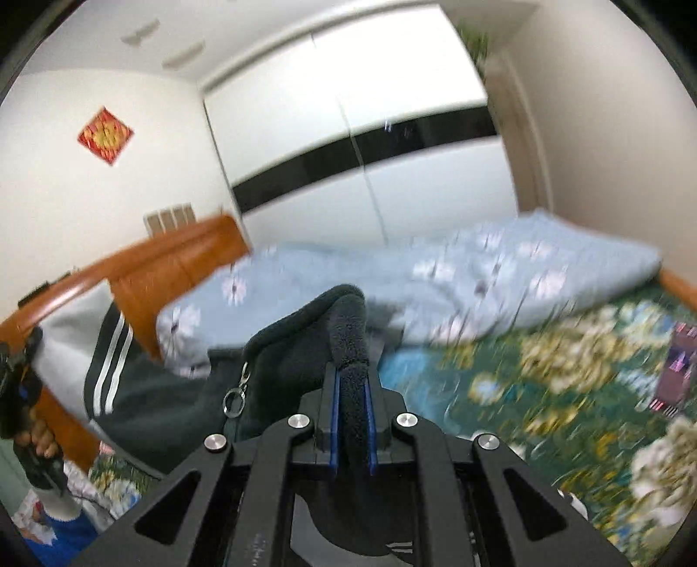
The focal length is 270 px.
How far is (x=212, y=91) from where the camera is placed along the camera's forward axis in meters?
1.60

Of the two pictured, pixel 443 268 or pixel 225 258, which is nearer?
pixel 443 268

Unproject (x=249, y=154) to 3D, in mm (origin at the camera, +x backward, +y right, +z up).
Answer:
(-1807, -785, 1165)

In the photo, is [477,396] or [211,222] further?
[211,222]

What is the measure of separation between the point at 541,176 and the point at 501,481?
3.52 m

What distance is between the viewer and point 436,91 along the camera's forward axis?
1.34 metres

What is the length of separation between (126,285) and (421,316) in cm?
121.3

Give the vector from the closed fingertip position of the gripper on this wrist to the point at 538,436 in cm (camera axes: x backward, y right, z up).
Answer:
(-18.3, 30.8, -18.5)

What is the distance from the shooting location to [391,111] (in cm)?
148.2

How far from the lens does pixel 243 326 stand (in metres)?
1.00

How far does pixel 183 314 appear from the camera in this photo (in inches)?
37.40

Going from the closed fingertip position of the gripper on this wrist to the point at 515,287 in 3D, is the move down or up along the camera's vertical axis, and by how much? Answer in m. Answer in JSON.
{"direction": "up", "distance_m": 0.072}

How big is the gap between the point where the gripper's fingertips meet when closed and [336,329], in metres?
0.02

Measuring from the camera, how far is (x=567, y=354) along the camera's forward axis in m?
0.42

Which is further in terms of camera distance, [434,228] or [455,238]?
[434,228]

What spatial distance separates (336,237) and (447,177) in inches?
36.24

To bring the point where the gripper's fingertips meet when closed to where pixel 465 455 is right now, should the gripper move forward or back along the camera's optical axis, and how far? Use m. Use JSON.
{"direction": "back", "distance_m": 0.065}

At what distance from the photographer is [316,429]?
76mm

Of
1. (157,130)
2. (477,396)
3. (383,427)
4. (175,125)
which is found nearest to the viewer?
(383,427)

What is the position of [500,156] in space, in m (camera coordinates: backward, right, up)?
(-1.438, 1.053, 0.995)

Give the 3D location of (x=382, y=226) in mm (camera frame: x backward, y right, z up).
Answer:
(-1850, 244, 525)

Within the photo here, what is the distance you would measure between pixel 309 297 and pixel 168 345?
0.68 m

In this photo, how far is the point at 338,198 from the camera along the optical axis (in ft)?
6.01

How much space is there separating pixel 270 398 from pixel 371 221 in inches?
72.23

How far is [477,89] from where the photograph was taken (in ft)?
4.12

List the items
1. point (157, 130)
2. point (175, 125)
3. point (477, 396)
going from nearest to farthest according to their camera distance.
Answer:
point (477, 396), point (157, 130), point (175, 125)

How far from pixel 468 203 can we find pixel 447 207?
16.2 centimetres
